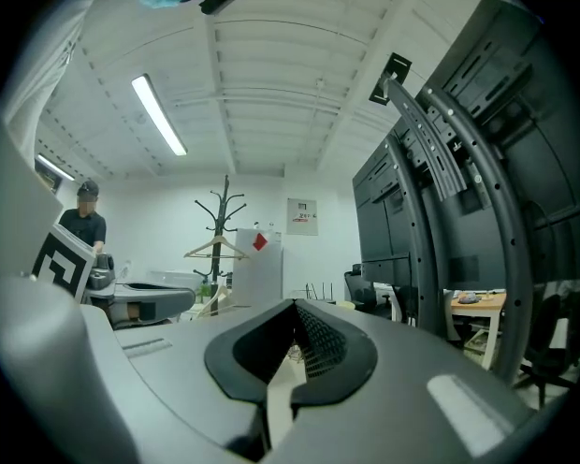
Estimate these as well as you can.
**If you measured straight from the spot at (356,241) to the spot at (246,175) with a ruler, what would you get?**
Approx. 222.7 centimeters.

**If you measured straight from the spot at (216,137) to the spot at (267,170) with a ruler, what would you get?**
Approx. 103.5 centimeters.

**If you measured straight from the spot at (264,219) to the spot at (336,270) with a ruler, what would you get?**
Approx. 135.2 centimeters.

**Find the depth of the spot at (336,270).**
Approx. 198.2 centimeters.

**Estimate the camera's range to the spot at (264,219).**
Approx. 219.4 centimeters.

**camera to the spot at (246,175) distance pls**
Approx. 238.0 centimeters.

